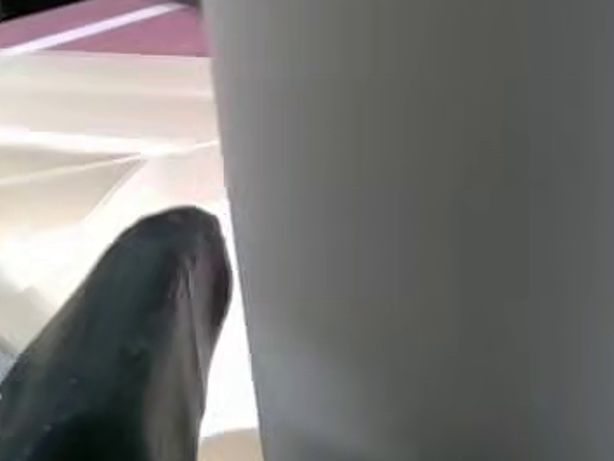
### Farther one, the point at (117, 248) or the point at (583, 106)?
I think the point at (117, 248).

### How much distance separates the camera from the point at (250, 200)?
About 60 millimeters.

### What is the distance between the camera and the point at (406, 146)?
Around 51 millimeters.

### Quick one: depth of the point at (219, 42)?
Close to 57 millimeters.

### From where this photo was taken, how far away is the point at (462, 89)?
Its depth is about 47 millimeters.

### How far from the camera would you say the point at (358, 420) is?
Roughly 62 millimeters.

